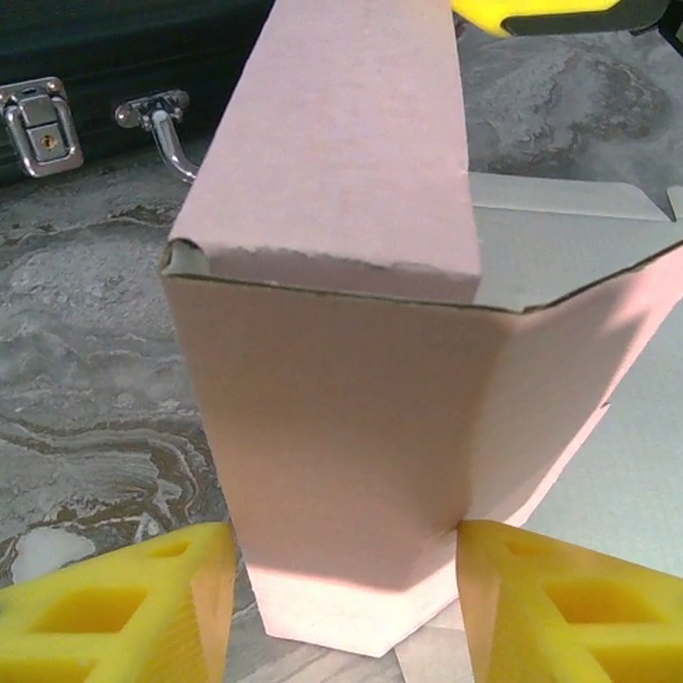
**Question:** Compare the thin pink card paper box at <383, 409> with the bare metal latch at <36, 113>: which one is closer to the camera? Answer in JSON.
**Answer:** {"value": "thin pink card paper box"}

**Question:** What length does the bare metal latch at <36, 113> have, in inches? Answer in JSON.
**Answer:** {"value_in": 1.5}

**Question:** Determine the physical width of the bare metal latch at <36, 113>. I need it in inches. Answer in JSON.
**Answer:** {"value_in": 1.0}

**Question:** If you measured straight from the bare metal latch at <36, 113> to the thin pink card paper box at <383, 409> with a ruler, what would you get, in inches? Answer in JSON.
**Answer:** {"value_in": 9.1}

